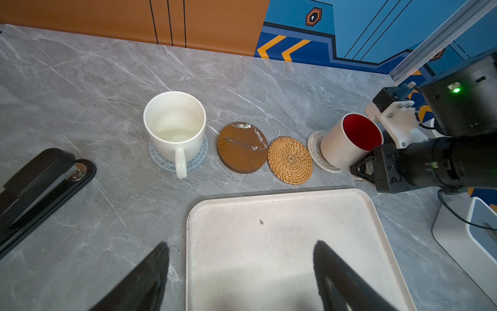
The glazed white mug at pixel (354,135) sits 15 in from the camera.
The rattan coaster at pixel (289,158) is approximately 4 in in width.
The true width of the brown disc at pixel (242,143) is 4 in.
